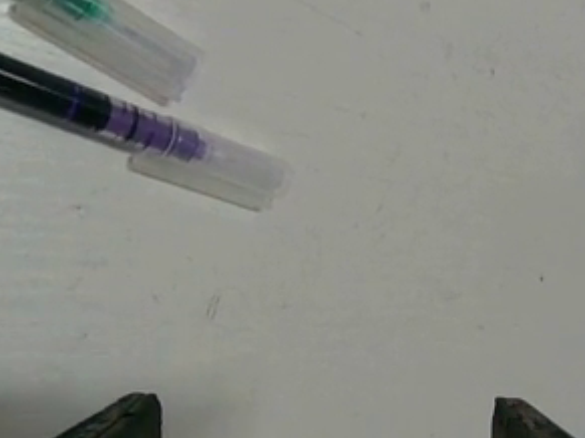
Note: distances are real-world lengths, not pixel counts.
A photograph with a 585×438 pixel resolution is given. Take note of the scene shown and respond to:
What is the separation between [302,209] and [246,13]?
0.058 metres

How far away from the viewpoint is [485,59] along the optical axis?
0.288 meters

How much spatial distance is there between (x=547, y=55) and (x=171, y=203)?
0.172 meters

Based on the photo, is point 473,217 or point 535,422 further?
point 473,217

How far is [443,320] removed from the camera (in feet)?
0.950

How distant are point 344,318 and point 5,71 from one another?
12.9cm

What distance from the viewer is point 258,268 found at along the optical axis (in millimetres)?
237

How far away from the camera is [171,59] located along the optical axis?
20.8 centimetres

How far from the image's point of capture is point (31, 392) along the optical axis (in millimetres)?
198

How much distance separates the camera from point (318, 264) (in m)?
0.250

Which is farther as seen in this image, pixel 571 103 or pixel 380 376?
pixel 571 103

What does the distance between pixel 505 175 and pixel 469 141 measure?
2.6 cm

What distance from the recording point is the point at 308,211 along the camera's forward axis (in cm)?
24.6

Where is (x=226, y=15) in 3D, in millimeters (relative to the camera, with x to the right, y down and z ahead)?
(-17, -54, 222)

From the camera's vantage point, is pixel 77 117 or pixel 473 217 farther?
pixel 473 217

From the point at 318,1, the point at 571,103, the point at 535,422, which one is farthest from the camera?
the point at 571,103

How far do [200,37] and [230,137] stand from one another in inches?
1.08

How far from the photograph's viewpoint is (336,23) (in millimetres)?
246

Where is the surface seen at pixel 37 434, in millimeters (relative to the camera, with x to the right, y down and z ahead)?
(-65, 55, 199)

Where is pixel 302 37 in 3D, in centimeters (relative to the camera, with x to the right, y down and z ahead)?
(0.3, -5.2, 23.8)

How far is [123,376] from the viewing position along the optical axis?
0.698 feet

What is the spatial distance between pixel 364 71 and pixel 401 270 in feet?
0.224

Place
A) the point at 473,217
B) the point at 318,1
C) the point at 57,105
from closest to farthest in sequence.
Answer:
the point at 57,105 < the point at 318,1 < the point at 473,217
